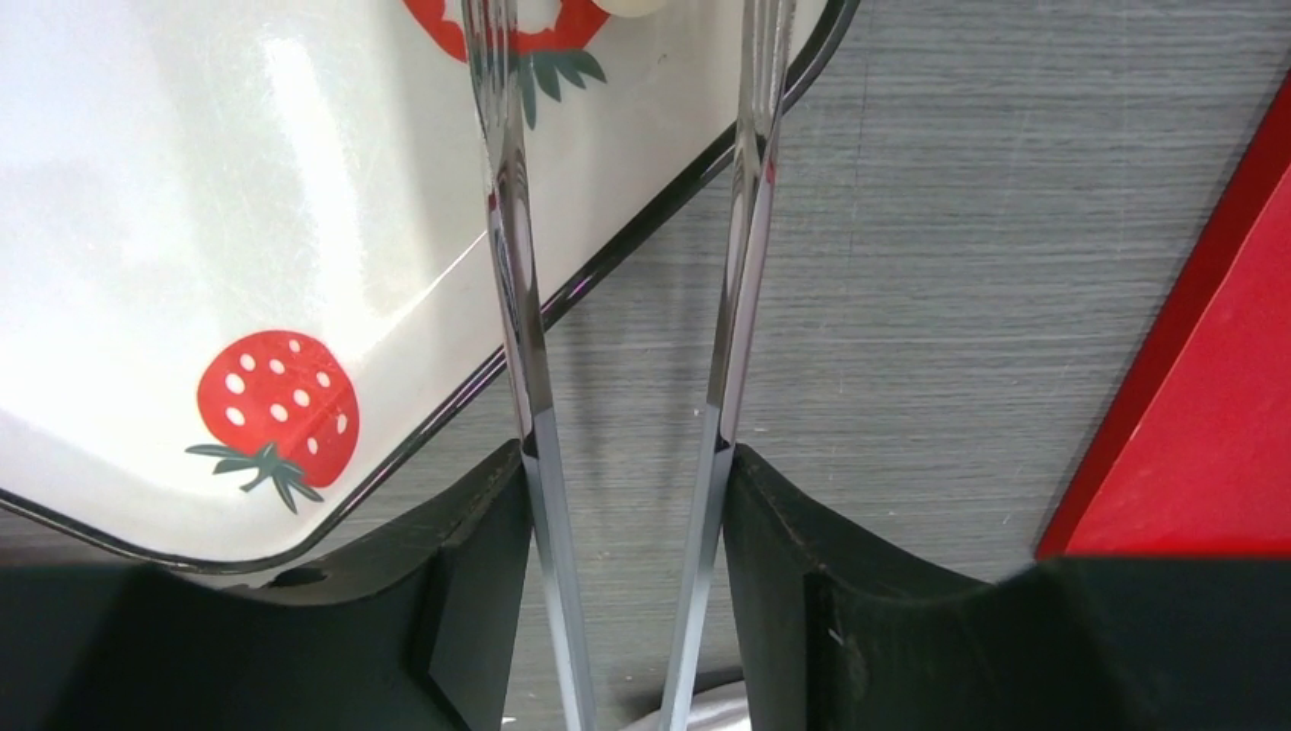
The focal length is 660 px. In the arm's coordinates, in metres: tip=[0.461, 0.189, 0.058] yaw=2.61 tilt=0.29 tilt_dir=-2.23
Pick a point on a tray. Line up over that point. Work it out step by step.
Tray: pixel (183, 183)
Spot straight below the gripper: (620, 358)
Offset right in the image: about -0.097 m
Offset up in the image: about 0.052 m
Image right, in the arm's axes = (cos(yaw), sin(yaw)) = (cos(2.61), sin(2.61)) = (-0.862, 0.507)
Image up, in the arm's axes = (-sin(yaw), cos(yaw)) = (-0.507, -0.862)
Move = offset right * image right + offset up * image up = -0.097 * (-0.862, 0.507) + 0.052 * (-0.507, -0.862) = (0.057, -0.094) m
Target = tip + move = (0.461, 0.189) + (0.057, -0.094) = (0.518, 0.095) m
Length of the move = sqrt(0.057^2 + (-0.094)^2) = 0.110 m
Lined up to begin with (within 0.02 m)? 0.110 >= 0.02, so no
